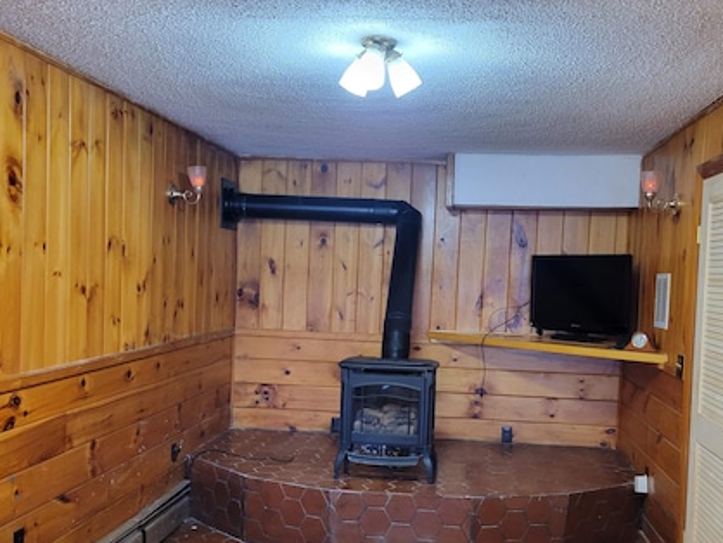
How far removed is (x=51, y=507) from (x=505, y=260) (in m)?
2.95

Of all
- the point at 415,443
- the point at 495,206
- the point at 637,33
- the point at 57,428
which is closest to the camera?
the point at 637,33

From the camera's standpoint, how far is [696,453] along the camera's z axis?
9.23 feet

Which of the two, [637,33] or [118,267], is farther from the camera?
[118,267]

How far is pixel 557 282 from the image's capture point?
4.16 metres

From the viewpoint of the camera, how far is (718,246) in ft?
8.81

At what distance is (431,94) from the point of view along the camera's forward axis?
2.90 metres

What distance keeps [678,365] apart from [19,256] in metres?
2.72

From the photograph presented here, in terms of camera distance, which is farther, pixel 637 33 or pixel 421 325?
pixel 421 325

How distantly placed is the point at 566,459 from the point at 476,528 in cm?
98

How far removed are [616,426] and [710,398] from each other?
1721 millimetres

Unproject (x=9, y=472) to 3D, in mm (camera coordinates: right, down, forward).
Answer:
(-1189, 686, 2408)

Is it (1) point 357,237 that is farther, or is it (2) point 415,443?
(1) point 357,237

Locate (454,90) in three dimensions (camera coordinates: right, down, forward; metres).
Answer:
(0.37, -0.72, 2.83)

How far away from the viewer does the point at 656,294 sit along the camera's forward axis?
3504 millimetres

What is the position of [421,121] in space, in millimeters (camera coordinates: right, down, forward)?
(293, -719, 3411)

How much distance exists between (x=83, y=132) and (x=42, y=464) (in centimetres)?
129

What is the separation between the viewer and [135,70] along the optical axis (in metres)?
2.75

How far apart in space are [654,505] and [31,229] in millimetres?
3069

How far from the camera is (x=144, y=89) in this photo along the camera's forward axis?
3043mm

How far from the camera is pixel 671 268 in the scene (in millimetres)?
3293

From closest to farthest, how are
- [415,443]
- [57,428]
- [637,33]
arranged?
[637,33] → [57,428] → [415,443]

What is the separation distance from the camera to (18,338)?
2.47m
